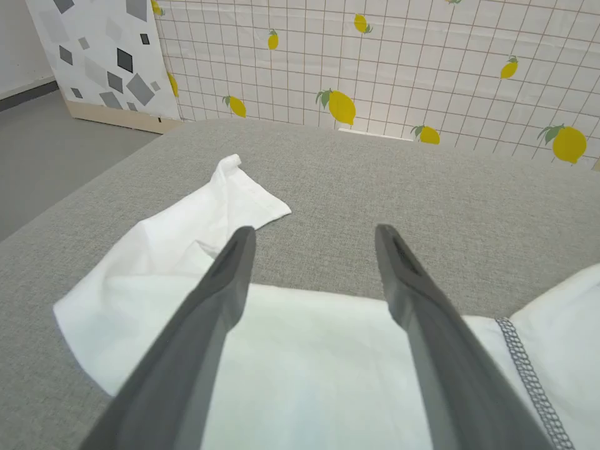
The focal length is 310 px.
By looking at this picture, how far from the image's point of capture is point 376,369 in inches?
6.09

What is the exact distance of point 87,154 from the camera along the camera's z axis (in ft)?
3.463

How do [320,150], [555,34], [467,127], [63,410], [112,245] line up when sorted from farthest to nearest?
[467,127]
[555,34]
[320,150]
[112,245]
[63,410]

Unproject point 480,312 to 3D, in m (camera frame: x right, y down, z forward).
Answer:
(0.106, 0.051, 0.179)

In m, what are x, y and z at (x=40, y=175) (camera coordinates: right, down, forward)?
(-0.831, -0.159, 0.960)

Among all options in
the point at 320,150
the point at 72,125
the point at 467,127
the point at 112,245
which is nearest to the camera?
the point at 112,245

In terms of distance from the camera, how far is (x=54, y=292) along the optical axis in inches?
7.87

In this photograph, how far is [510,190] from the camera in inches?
10.86

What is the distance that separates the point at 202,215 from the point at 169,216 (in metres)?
0.023

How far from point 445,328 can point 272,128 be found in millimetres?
367

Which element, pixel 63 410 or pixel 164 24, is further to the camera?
pixel 164 24

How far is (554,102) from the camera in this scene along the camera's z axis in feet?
2.247

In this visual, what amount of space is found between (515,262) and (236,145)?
0.953 feet

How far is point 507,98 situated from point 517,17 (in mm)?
175

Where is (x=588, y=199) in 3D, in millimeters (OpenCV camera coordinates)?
(267, -24, 269)

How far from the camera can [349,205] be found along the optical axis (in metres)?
0.255

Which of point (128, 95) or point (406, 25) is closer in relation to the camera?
point (406, 25)

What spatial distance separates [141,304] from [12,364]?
75 millimetres

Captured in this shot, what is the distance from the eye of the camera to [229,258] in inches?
3.75

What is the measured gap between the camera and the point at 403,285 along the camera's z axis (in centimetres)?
8.2

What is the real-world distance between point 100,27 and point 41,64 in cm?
82.8

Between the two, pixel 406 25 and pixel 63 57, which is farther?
pixel 63 57

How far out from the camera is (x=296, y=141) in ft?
1.176
